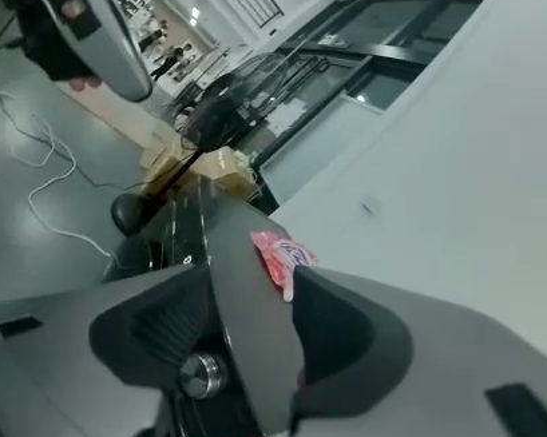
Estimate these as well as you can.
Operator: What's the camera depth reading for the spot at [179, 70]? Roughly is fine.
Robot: 3.9 m
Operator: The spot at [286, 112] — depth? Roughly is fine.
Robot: 2.2 m
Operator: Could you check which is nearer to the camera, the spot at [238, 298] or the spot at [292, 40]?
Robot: the spot at [238, 298]
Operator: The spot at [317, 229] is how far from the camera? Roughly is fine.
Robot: 1.1 m
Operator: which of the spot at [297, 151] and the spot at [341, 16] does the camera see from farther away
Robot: the spot at [341, 16]
